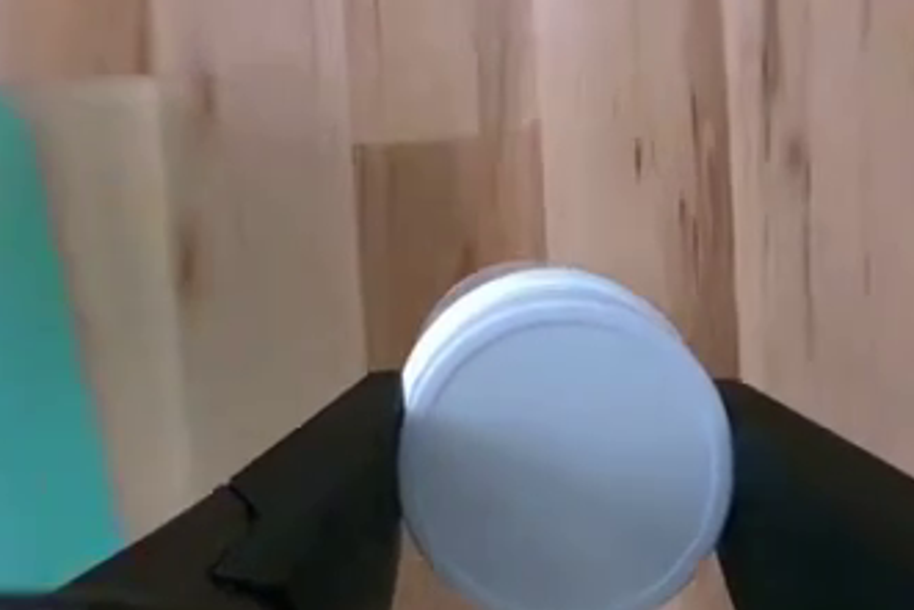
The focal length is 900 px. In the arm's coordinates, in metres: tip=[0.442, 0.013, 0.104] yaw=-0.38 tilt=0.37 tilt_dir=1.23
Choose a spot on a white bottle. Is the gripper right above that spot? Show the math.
White bottle: at (567, 467)
Spot straight below the gripper: (567, 427)
Offset right in the image: about 0.000 m
Offset up in the image: about -0.002 m
Image right, in the arm's axes = (cos(yaw), sin(yaw)) = (cos(-0.38), sin(-0.38)) = (0.929, -0.371)
Image up, in the arm's axes = (-sin(yaw), cos(yaw)) = (0.371, 0.929)
Move = offset right * image right + offset up * image up = 0.000 * (0.929, -0.371) + (-0.002) * (0.371, 0.929) = (-0.001, -0.002) m
Goal = tip + move = (0.442, 0.013) + (-0.001, -0.002) = (0.441, 0.011) m
Length of the move = sqrt((-0.001)^2 + (-0.002)^2) = 0.002 m
Lined up (within 0.02 m)? 0.002 < 0.02, so yes
